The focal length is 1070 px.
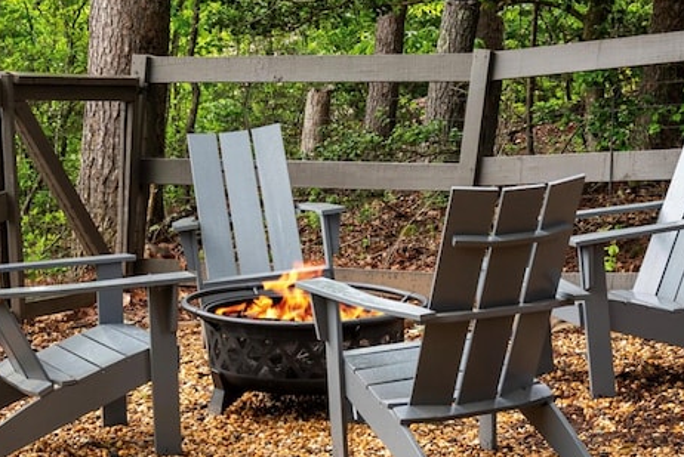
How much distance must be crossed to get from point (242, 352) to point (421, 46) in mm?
7990

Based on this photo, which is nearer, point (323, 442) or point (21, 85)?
point (323, 442)

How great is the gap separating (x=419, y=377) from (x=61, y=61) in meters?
7.19

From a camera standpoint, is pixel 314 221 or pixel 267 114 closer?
pixel 314 221

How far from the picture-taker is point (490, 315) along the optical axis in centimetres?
299

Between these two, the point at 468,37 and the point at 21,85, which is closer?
the point at 21,85

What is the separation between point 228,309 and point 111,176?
2.55 meters

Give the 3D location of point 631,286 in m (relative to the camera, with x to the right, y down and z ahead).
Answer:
(1.46, 0.29, 5.44)

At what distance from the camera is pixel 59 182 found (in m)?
5.51

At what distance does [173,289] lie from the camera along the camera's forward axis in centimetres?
356

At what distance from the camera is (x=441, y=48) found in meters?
9.02

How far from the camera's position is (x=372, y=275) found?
19.4 ft

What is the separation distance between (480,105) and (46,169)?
7.39 feet

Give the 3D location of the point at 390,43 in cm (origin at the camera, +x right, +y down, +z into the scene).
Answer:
(45, -172, 1003)

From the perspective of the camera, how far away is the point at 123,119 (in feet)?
20.0

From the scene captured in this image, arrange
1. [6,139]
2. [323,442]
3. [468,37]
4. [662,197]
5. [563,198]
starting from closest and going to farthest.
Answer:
[563,198] → [323,442] → [6,139] → [662,197] → [468,37]

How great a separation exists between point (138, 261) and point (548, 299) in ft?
11.5

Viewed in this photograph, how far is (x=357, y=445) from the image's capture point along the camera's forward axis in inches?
150

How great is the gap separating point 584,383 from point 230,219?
175cm

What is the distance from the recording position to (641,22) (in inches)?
316

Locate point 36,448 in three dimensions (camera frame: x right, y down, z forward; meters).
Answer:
(-1.08, 0.78, 3.75)

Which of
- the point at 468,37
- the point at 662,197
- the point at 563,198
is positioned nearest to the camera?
the point at 563,198

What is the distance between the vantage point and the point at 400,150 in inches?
299
